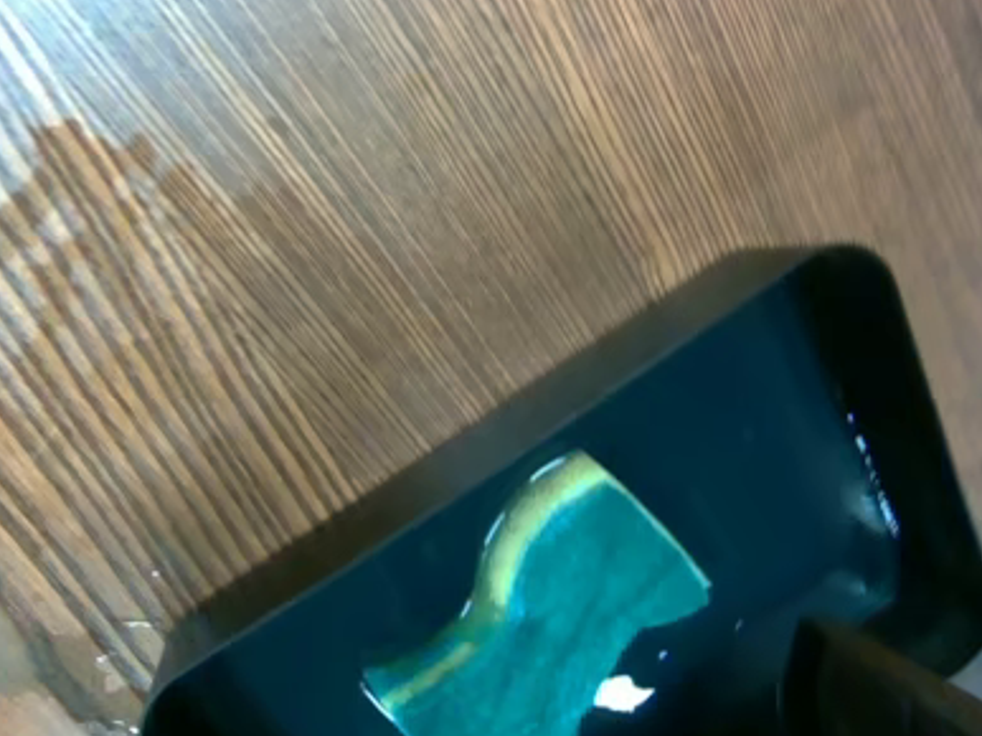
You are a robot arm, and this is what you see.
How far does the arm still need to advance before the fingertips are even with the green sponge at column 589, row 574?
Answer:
14.0 centimeters.
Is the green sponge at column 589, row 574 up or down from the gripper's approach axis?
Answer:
Down.
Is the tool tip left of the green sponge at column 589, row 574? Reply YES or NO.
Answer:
YES.
